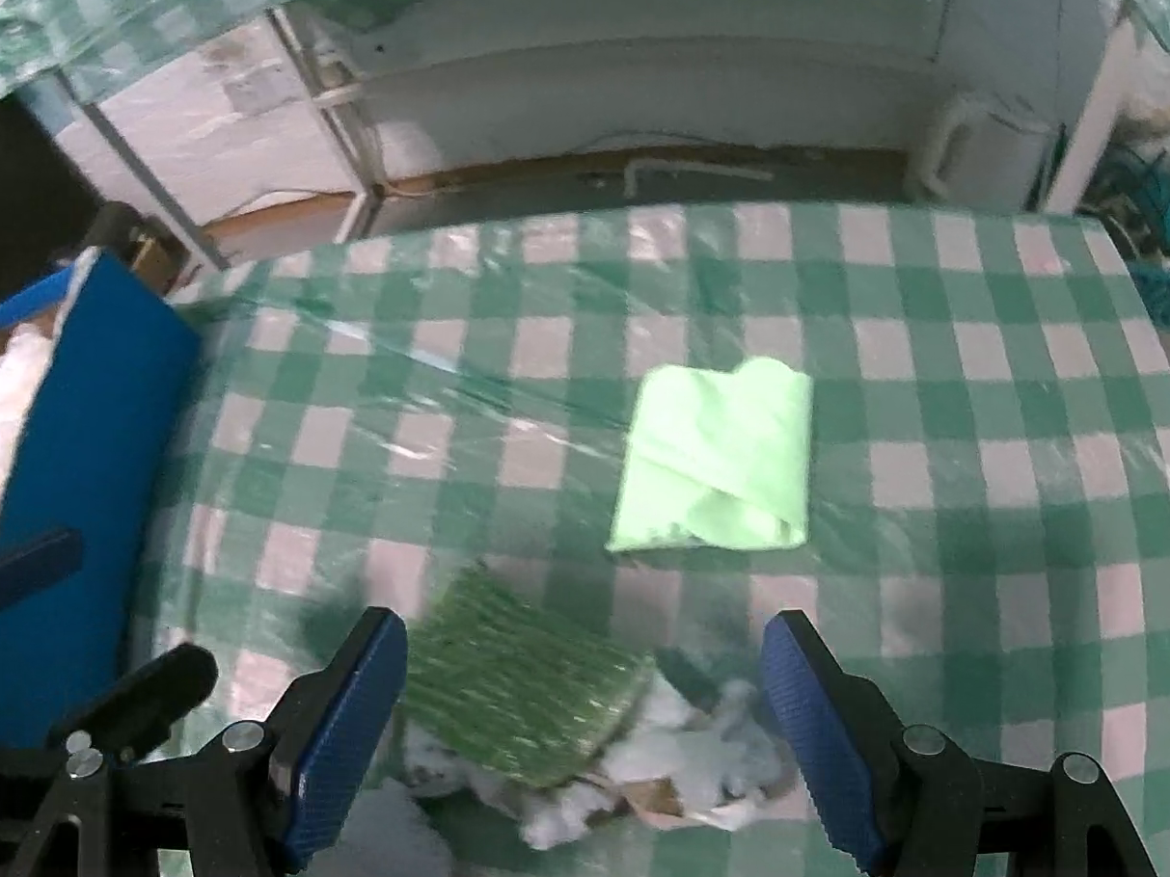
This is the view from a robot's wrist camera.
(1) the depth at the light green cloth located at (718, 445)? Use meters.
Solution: 0.263 meters
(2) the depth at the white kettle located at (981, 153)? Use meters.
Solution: 0.547 meters
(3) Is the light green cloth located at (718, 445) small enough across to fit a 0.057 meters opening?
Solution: No
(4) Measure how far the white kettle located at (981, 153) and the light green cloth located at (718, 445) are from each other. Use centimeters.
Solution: 64.8 centimeters
